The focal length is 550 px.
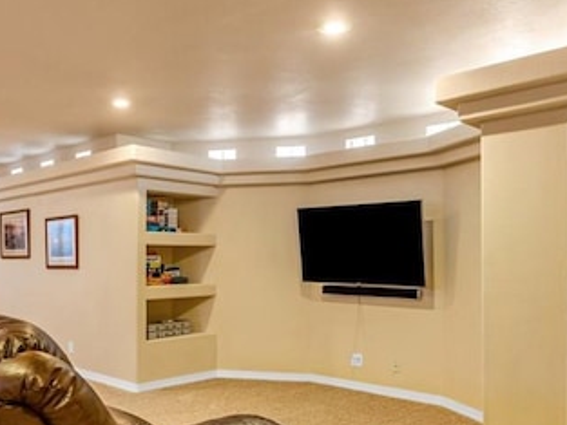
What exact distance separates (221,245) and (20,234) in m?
2.50

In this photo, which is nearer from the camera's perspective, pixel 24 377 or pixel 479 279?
pixel 24 377

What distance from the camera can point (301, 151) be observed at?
5.86 metres

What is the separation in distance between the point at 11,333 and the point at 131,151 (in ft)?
11.9

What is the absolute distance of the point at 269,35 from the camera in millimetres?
3225

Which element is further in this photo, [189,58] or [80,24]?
[189,58]

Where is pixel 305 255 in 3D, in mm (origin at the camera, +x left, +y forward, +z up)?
(-192, 5378, -432)

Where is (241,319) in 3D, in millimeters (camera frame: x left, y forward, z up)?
(443, 5628, -1113)

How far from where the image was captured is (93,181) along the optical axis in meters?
5.29

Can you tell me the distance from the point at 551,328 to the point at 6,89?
151 inches

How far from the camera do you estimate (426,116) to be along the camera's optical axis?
5.11 metres

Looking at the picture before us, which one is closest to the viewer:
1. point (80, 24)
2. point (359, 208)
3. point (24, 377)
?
point (24, 377)

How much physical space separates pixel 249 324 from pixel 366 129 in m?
2.25

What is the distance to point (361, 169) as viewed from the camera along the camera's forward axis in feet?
17.0

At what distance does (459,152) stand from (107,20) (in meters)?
2.84

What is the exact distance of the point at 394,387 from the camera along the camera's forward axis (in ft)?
16.3

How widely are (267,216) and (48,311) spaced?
2.64 m

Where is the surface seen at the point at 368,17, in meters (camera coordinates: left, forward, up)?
(-0.43, 3.07, 1.02)

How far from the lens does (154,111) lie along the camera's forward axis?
4.71m

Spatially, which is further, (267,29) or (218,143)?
(218,143)

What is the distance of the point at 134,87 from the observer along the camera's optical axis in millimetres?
4053

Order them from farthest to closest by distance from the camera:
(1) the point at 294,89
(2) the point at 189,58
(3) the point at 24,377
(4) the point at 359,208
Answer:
1. (4) the point at 359,208
2. (1) the point at 294,89
3. (2) the point at 189,58
4. (3) the point at 24,377

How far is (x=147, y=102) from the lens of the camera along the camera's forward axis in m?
4.43
